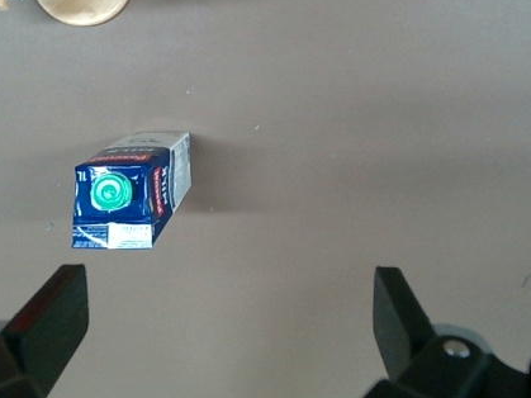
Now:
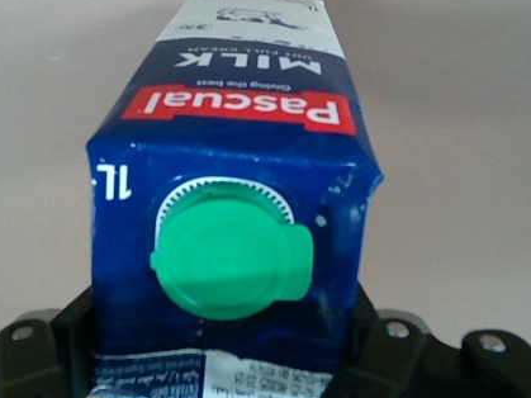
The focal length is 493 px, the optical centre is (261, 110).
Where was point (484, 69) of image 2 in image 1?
[459, 118]
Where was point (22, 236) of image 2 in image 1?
hidden
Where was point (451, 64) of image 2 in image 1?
[439, 113]
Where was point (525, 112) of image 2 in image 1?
[484, 147]
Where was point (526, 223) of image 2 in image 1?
[487, 226]
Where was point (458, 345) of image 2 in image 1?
on the gripper
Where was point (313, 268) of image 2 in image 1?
moved
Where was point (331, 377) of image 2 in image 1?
on the gripper
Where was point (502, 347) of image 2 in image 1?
on the gripper
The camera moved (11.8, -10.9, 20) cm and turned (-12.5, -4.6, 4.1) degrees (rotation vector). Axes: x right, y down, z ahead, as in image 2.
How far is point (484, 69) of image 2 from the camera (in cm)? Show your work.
In image 1: (459, 118)
Lens distortion: small
With the camera's turn undone = (459, 118) rotated by (12.5, 4.6, -4.1) degrees = (508, -9)
Parallax in y = -9 - 69 = -78 px
Pixels from centre = -9 - 110 = -119 px
Depth = (focal length · move down - pixels from centre · move ahead) / parallax = (493 · (-10.9) - (-119) · 20) / (-78) = (-5373.7 - (-2380)) / (-78) = -2993.7 / (-78) = 38.4 cm
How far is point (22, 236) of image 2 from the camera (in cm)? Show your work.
In image 1: hidden, so can't triangulate
Estimated depth ≈ 46.1 cm
